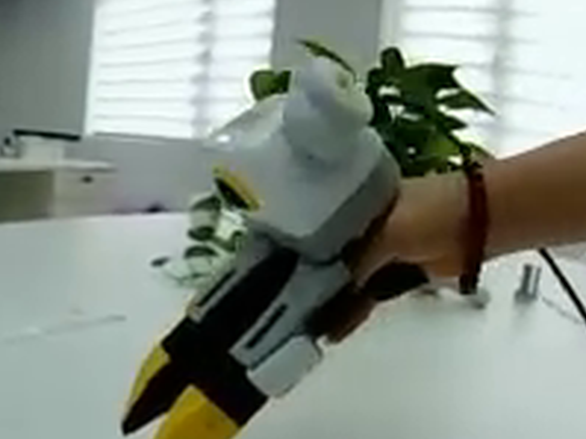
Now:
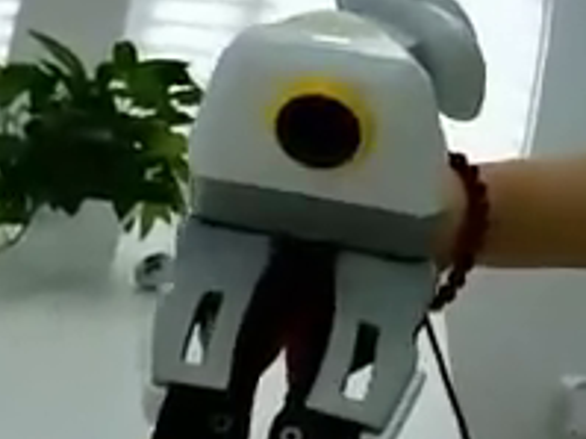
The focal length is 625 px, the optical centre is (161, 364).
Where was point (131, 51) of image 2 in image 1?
[398, 57]
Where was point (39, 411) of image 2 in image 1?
[330, 390]
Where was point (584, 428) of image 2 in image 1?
out of view
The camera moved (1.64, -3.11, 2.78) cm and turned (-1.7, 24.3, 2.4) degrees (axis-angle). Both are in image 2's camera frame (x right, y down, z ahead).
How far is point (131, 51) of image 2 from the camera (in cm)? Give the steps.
Same point in image 1: (398, 57)
Lens distortion: too large to triangulate
Estimated depth ~ 81.2 cm
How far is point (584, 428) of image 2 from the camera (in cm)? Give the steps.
Same point in image 1: out of view, so can't triangulate
Estimated depth ~ 156.7 cm
